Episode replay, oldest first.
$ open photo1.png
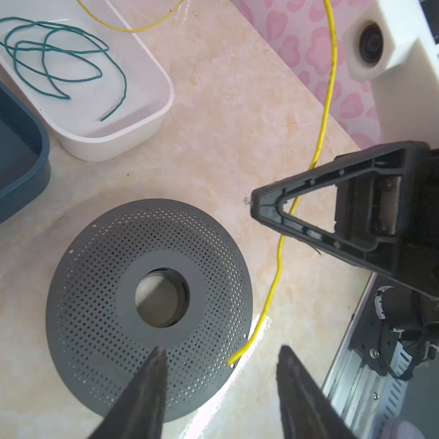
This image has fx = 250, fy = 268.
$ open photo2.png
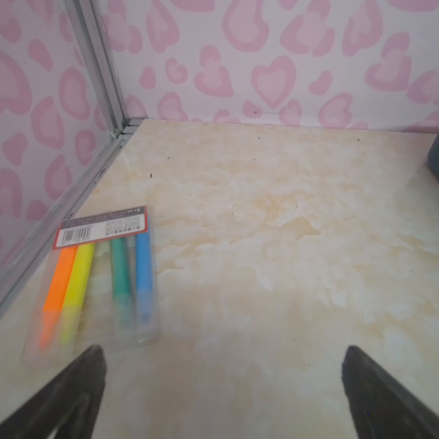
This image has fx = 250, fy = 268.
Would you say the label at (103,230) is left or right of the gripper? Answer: Left
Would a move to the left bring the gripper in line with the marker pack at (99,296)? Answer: Yes
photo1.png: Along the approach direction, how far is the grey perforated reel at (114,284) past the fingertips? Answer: Approximately 0.123 m
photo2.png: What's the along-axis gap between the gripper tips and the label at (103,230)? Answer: Approximately 0.162 m
